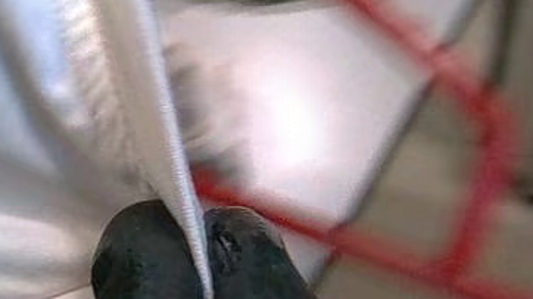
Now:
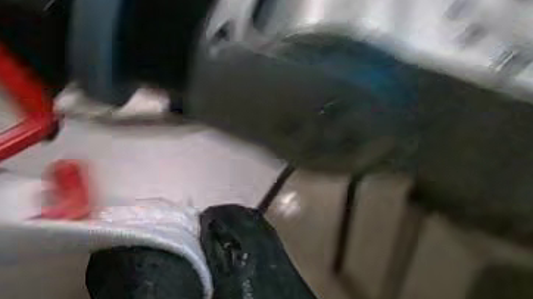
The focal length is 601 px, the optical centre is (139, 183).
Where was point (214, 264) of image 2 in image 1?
on the gripper
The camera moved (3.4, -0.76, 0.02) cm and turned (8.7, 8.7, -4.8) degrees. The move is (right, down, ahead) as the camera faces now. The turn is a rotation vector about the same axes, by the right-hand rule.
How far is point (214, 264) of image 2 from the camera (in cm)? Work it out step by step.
Match in image 1: it moves with the camera, so can't triangulate
Depth ≈ 7.6 cm
